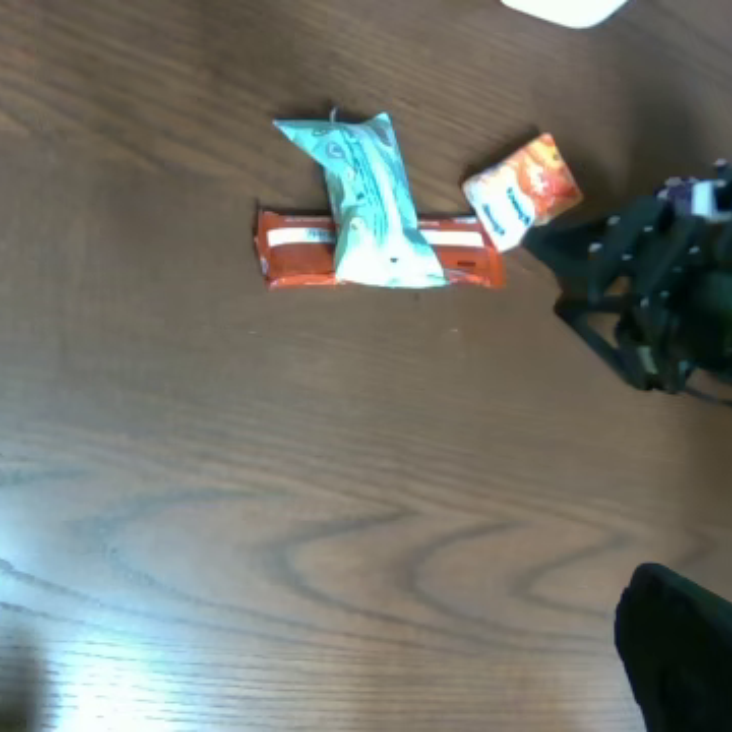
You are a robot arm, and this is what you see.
In the gripper's forward direction, the gap from the tips to the orange snack packet located at (291, 236) measures 12.8 in.
Counting only the direction the gripper points, the pale green packet located at (387, 257) is ahead of the jaw tips by 11.7 in.
Taken left-right from the claw, the pale green packet located at (387, 257) is located 2.0 in right.
